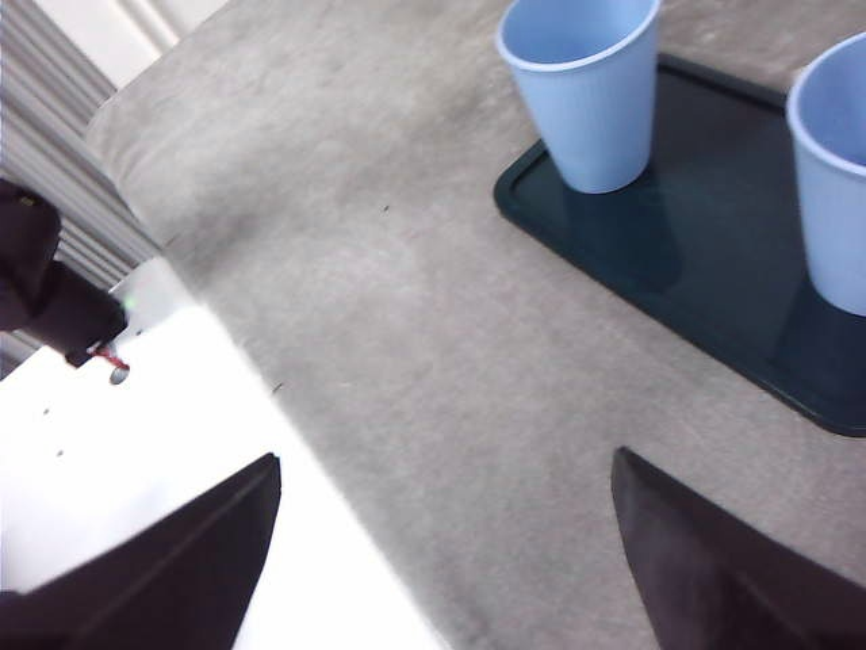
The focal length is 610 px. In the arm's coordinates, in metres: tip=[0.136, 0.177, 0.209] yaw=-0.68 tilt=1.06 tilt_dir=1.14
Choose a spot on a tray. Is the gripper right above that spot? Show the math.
Tray: at (698, 244)
Going straight down, the gripper lands at: (616, 636)
Gap right in the image ≈ 0.078 m
Gap up in the image ≈ 0.191 m
Image right, in the arm's axes = (cos(yaw), sin(yaw)) = (cos(-0.68), sin(-0.68)) = (0.778, -0.629)
Image up, in the arm's axes = (-sin(yaw), cos(yaw)) = (0.629, 0.778)
Move = gap right × image right + gap up × image up = 0.078 × (0.778, -0.629) + 0.191 × (0.629, 0.778) = (0.181, 0.100) m
Target = tip + move = (0.136, 0.177) + (0.181, 0.100) = (0.317, 0.277) m
Length of the move = √(0.181² + 0.100²) = 0.207 m
Lined up (within 0.02 m)? 0.207 ≥ 0.02, so no
